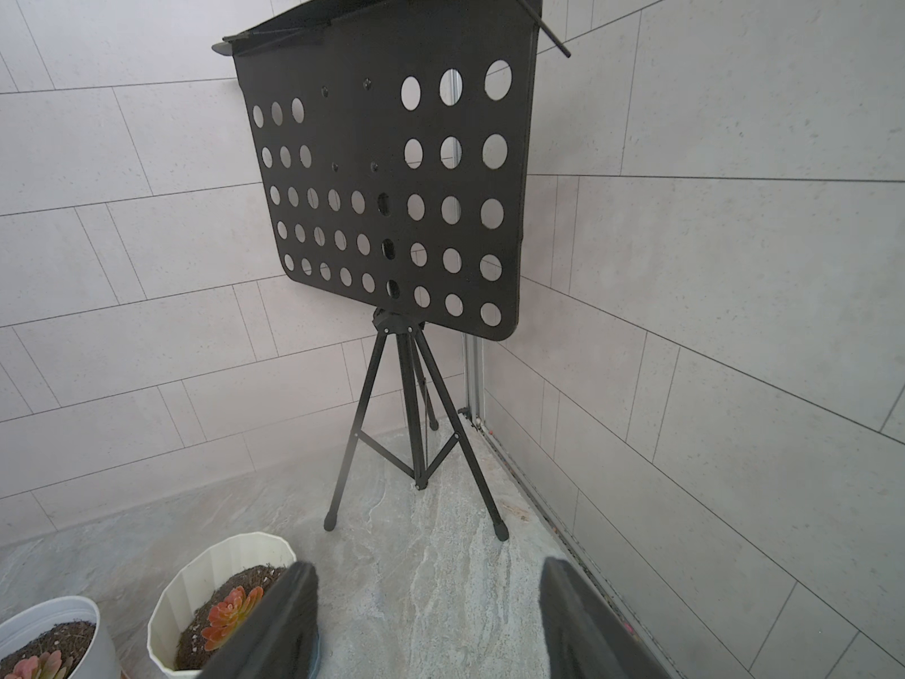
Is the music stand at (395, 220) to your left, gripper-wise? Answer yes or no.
Yes

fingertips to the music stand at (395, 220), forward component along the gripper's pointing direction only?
0.353 m

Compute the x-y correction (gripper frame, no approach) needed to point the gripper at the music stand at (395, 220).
Left by 0.037 m, up by 0.032 m

